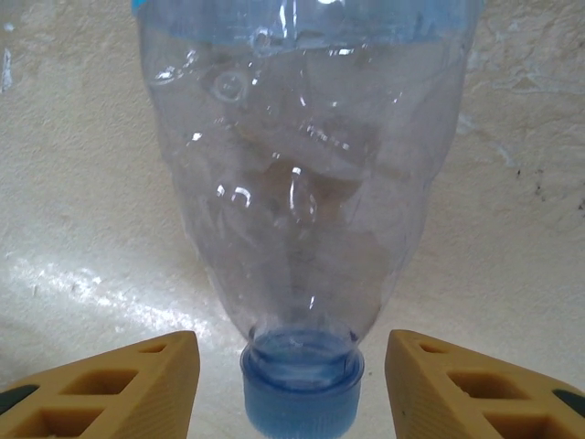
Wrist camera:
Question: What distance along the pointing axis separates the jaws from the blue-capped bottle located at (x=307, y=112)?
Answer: around 4.3cm

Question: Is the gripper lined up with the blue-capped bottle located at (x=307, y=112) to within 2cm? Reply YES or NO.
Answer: NO

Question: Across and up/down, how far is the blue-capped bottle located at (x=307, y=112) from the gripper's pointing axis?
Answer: 0.4cm to the right, 5.2cm up

